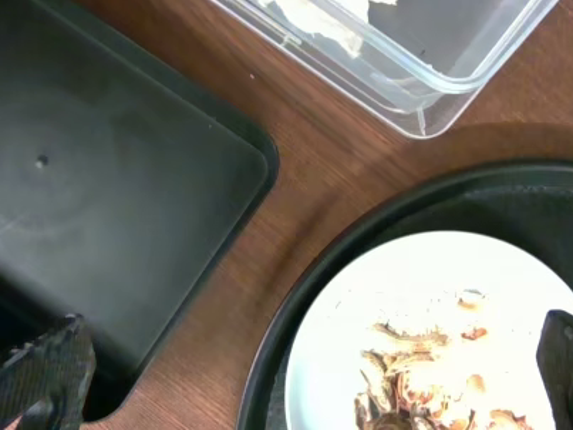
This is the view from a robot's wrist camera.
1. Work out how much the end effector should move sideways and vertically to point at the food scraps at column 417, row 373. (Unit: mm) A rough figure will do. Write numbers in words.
right by fifty-eight millimetres, down by one hundred fifty-four millimetres
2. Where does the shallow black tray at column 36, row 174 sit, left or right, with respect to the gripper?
left
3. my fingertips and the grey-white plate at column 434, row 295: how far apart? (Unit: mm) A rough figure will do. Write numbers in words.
two hundred three millimetres
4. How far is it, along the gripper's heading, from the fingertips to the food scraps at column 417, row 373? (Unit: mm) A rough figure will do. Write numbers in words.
one hundred twenty-three millimetres
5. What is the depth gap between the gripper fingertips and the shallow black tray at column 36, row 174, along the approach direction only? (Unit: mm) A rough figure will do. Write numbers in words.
one hundred ninety-two millimetres
